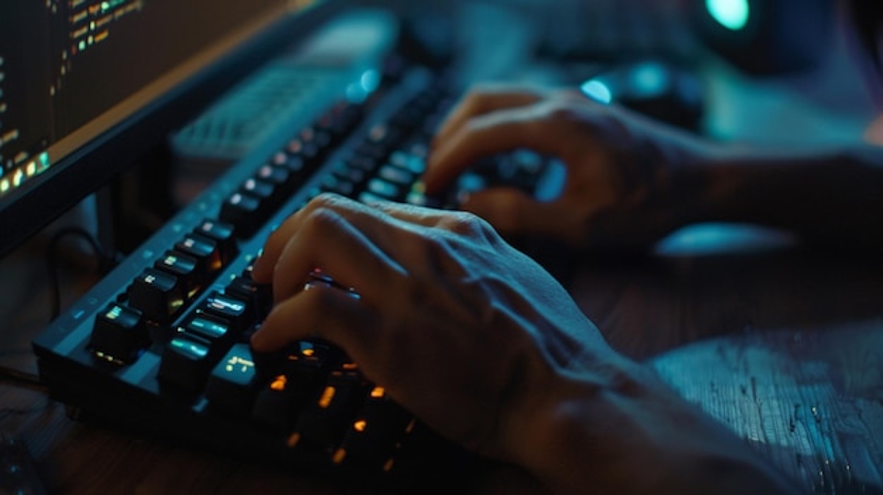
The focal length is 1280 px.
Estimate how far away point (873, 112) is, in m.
1.126
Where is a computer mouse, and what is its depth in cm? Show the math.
Location: (652, 90)
Edges: (587, 79), (704, 102)
Size in the image = sqrt((704 - 587)^2 + (102 - 79)^2) = 119 px
Actual size: about 9.5 cm
Distance from the camera = focal length * actual size / size in the image = 1280 * 9.5 / 119 = 102.2 cm
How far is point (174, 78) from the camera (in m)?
0.836
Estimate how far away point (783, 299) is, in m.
0.817
